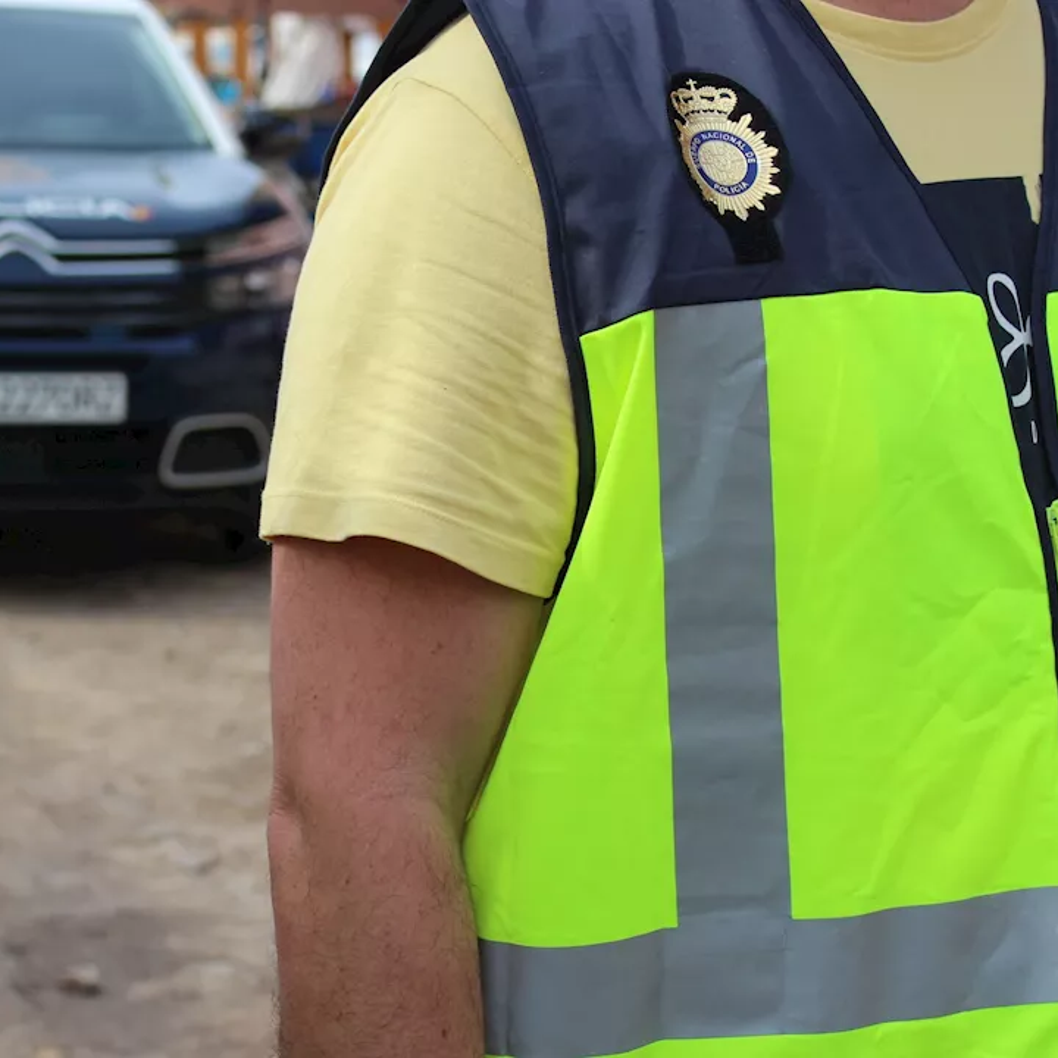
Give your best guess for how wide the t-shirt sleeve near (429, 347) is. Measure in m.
Approximately 0.17 m.
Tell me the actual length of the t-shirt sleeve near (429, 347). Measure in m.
Approximately 0.32 m.
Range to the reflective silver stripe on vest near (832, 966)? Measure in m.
Approximately 2.14 m.
